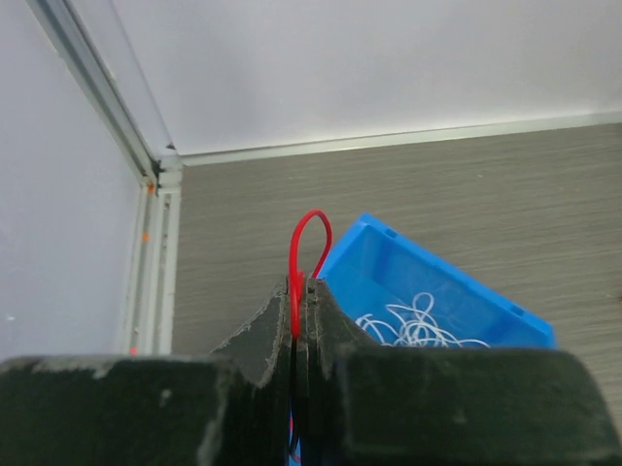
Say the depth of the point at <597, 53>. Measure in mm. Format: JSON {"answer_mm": 565}
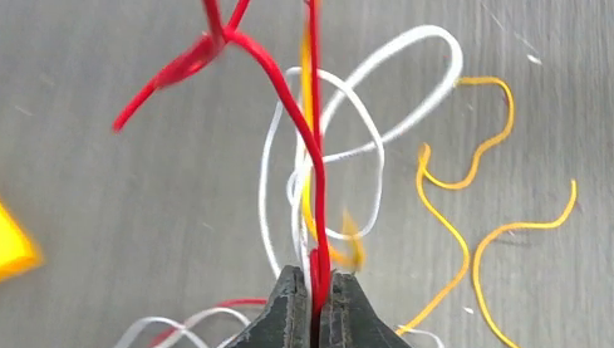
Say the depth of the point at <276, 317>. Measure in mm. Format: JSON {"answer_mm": 106}
